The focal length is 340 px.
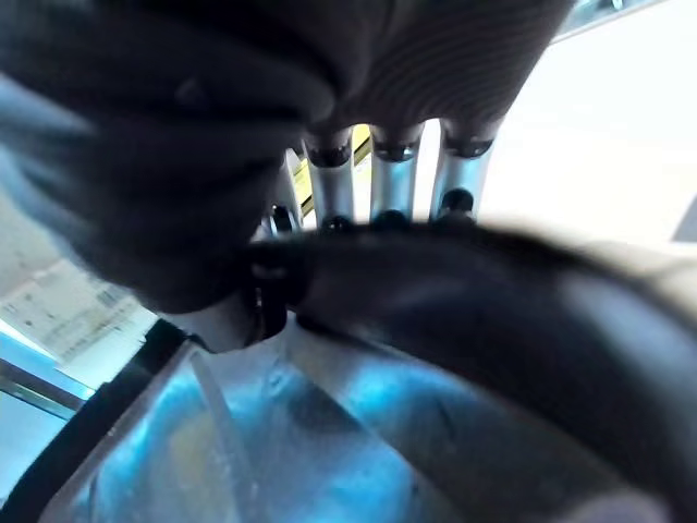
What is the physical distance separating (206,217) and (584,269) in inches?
3.52

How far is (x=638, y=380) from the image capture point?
0.244ft

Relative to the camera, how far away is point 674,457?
0.221 ft

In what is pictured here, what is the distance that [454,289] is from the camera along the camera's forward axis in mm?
101

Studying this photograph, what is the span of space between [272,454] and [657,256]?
11.9cm

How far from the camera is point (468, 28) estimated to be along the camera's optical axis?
0.062 m

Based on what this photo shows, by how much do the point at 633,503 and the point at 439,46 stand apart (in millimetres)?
102

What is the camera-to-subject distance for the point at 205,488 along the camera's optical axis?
115mm

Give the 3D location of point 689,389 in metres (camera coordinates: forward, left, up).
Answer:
(0.067, -0.071, -0.022)

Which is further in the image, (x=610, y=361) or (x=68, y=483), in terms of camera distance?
(x=68, y=483)

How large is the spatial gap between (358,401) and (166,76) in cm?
9.5

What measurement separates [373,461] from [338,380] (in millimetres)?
26

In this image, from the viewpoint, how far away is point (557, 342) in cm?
8.6

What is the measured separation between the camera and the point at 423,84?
0.074 metres

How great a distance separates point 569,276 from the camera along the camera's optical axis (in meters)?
0.087

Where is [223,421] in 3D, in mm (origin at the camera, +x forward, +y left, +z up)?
(122, 38, -50)

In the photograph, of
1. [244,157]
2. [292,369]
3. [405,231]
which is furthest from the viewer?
[292,369]

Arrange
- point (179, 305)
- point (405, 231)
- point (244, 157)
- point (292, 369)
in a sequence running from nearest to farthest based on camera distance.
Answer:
1. point (244, 157)
2. point (179, 305)
3. point (405, 231)
4. point (292, 369)

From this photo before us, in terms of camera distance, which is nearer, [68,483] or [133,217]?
[133,217]

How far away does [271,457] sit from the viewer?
0.109m

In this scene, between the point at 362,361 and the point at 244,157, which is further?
the point at 362,361

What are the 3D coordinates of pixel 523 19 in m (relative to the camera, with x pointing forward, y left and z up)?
(0.062, -0.035, 0.047)
